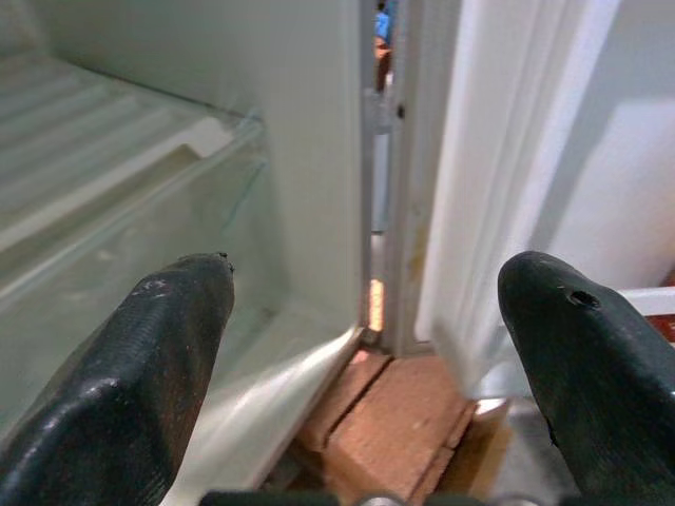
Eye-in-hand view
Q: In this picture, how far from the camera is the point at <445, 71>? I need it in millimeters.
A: The point at <445, 71> sits about 237 mm away.
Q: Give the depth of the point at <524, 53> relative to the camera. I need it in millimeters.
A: I'd say 188 mm.
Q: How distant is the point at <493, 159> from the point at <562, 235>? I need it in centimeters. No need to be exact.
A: Straight line: 16 cm.
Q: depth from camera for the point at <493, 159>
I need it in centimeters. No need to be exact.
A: About 23 cm from the camera.
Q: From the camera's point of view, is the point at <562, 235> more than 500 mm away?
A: No.
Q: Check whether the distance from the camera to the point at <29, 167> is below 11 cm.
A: No.
